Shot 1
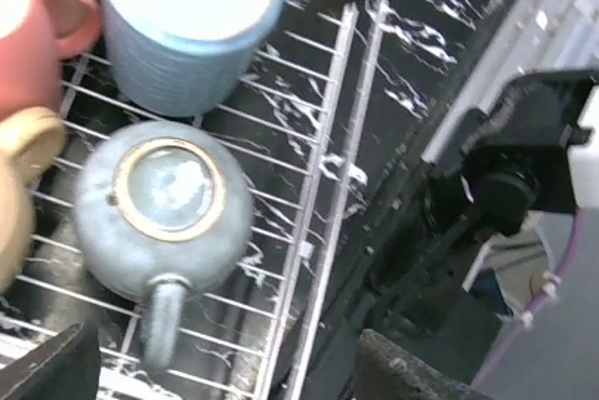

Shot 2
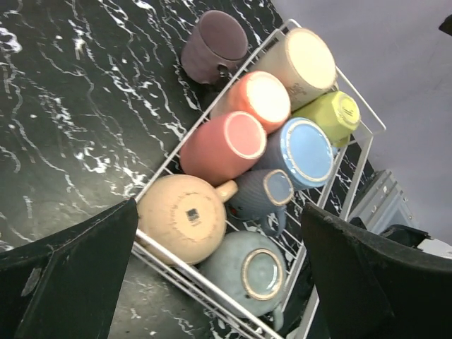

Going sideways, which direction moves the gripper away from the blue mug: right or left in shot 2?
left
